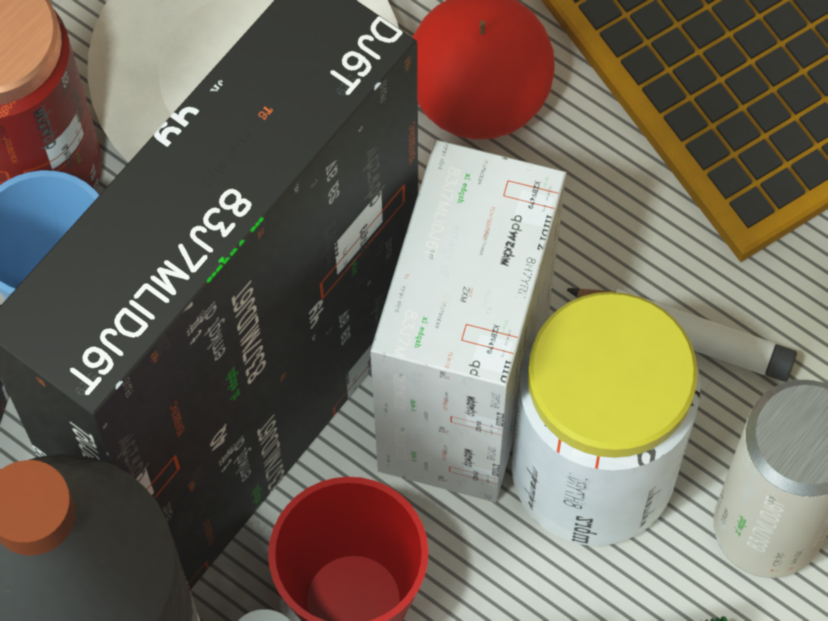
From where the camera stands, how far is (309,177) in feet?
3.066

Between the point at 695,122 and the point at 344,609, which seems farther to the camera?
the point at 695,122

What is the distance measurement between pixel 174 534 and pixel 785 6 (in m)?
0.431

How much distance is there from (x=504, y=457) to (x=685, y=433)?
11.7 centimetres

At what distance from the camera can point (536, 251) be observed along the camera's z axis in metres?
1.043

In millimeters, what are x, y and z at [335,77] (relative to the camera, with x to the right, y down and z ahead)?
(-30, -90, 940)

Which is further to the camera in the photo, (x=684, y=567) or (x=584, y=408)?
(x=684, y=567)

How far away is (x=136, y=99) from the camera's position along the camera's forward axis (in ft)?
4.073

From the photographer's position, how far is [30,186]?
3.801 ft

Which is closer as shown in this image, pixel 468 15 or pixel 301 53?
pixel 301 53

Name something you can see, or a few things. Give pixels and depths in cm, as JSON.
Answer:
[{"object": "can", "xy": [778, 483], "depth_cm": 103.6}, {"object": "box", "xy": [464, 318], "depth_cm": 103.2}]

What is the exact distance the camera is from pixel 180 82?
49.29 inches

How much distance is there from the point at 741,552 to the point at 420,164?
0.261 meters

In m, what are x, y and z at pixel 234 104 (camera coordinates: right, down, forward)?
(-0.069, -0.079, 0.936)

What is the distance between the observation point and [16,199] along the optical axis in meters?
1.163

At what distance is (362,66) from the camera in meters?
0.942

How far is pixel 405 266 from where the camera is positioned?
1.041m

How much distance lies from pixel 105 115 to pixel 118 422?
35.0 centimetres
